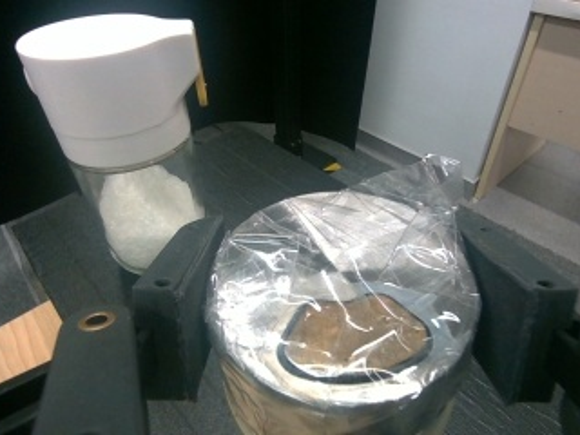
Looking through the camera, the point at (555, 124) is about 123.4 cm away.
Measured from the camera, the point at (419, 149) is 169.1 cm away.
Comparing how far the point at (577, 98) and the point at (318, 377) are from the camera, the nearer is the point at (318, 377).
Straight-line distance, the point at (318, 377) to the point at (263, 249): 3.2 cm.
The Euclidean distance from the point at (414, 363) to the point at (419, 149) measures 173.9 cm.
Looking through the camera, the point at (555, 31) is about 111.9 cm away.
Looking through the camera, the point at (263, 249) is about 8.9 cm away.
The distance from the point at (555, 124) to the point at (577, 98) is 10.3 cm.
